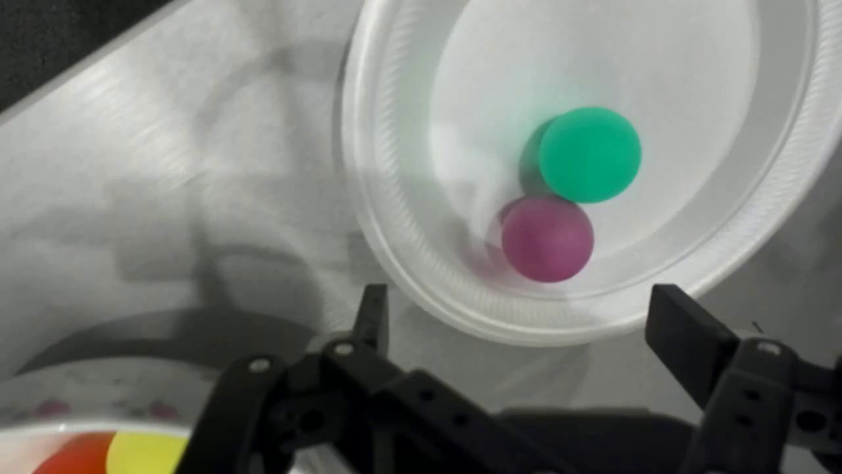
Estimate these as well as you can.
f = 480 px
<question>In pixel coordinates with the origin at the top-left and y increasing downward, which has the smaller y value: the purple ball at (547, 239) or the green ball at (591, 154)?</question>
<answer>the green ball</answer>
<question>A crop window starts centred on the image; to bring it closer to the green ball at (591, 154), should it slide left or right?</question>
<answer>right</answer>
